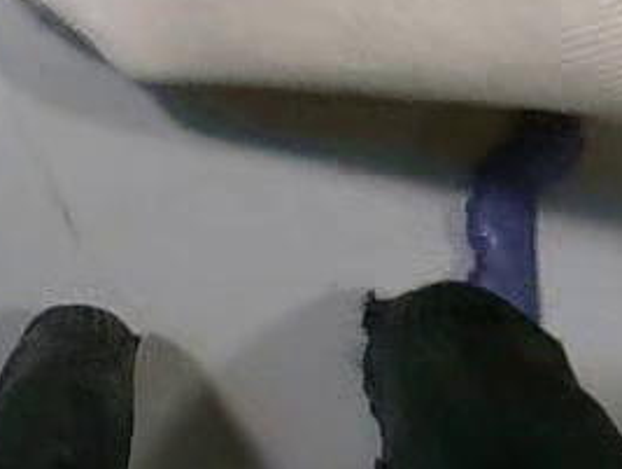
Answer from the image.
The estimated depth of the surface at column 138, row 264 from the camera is 107 mm.
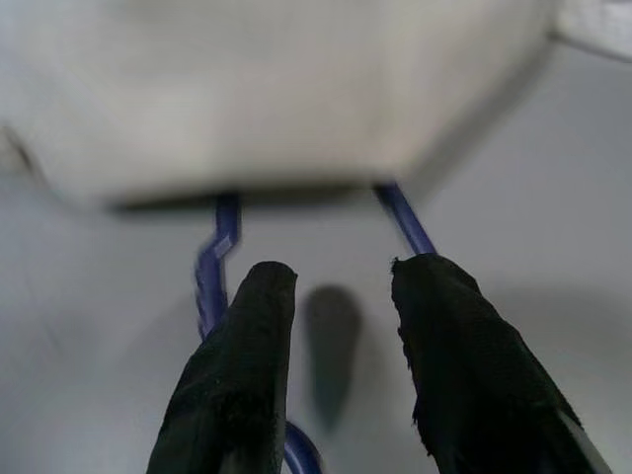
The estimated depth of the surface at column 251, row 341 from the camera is 65 mm.
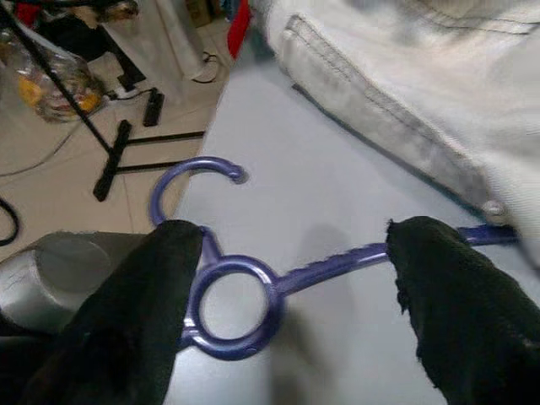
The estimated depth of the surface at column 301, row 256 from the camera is 154 mm.
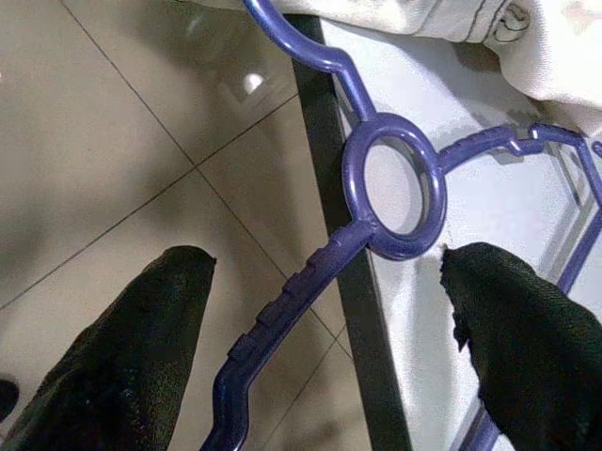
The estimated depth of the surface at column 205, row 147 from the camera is 892 mm.
